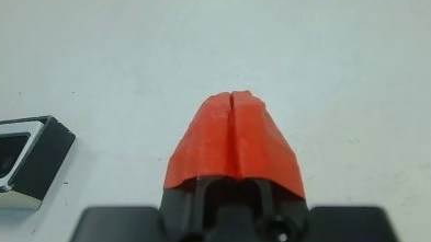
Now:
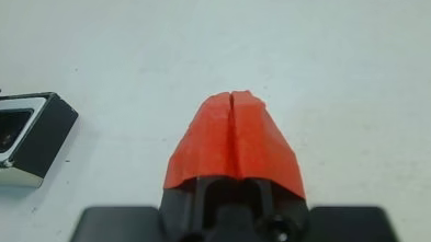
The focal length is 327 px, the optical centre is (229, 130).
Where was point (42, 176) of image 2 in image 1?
[40, 199]
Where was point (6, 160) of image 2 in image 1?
[5, 184]
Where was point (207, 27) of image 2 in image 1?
[199, 49]
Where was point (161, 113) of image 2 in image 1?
[156, 133]
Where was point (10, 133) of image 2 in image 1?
[9, 157]
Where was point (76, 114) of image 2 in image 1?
[73, 136]
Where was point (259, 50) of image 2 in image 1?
[249, 70]
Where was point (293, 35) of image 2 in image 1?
[281, 55]
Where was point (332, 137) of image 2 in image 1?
[320, 152]
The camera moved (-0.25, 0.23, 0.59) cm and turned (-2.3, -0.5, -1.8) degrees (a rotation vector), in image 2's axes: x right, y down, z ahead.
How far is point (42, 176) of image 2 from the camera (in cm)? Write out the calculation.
Same point in image 1: (40, 199)
Lens distortion: small
With the camera's turn undone = (40, 199) rotated by (2.3, 0.5, 1.8) degrees = (43, 179)
Disparity in y = 179 − 176 = 3 px, too small to triangulate
Depth ≈ 17.5 cm
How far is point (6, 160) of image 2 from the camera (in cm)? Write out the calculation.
Same point in image 1: (5, 184)
Lens distortion: small
With the camera's turn undone = (5, 184) rotated by (2.3, 0.5, 1.8) degrees = (9, 163)
Disparity in x = 9 − 6 = 3 px, too small to triangulate
Depth ≈ 16.2 cm
